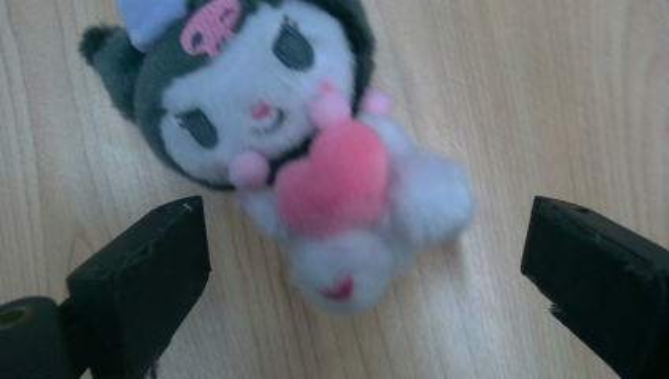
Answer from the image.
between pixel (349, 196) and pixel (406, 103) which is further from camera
pixel (406, 103)
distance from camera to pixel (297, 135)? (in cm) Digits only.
8.5
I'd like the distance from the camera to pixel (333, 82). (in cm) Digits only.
8.2
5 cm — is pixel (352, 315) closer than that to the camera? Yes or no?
No.
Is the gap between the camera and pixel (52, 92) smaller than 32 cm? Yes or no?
Yes.
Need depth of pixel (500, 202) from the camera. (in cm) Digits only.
13.0
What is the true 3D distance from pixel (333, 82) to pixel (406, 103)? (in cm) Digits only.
5.8
